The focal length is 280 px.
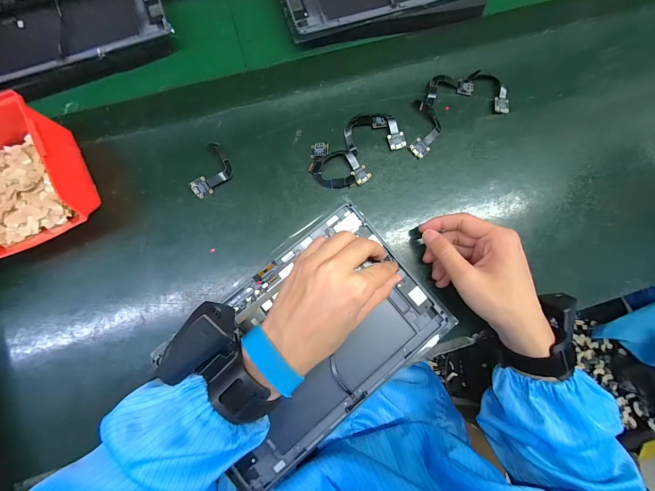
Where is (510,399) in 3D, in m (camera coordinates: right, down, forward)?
(0.180, 0.151, 0.274)

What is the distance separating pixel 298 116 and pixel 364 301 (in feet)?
0.804

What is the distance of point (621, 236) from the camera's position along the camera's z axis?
337 mm

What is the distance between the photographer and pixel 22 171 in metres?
0.295

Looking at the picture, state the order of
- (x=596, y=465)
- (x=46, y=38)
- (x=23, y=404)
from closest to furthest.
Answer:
(x=596, y=465) → (x=23, y=404) → (x=46, y=38)

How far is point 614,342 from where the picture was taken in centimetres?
55.0

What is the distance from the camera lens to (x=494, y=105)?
0.349 m

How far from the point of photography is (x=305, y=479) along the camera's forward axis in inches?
11.25

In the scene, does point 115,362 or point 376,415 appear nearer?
point 115,362

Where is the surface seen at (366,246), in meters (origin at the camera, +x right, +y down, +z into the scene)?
(0.034, 0.001, 0.244)

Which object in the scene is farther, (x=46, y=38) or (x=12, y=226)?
(x=46, y=38)

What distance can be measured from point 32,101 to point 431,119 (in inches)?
18.49

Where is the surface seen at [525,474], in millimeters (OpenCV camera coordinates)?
(204, 237, 287)

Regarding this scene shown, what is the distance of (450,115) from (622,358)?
0.607 metres

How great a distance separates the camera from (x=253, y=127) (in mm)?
335

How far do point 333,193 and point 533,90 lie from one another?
29.5 cm

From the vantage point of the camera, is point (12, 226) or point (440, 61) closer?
point (12, 226)

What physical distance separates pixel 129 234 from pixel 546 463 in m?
0.494

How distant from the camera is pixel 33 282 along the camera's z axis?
0.301 metres

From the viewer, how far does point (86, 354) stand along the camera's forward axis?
0.971ft

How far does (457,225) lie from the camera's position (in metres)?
0.293

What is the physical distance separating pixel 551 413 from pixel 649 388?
50.3 cm

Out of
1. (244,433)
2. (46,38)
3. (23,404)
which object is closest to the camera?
(244,433)
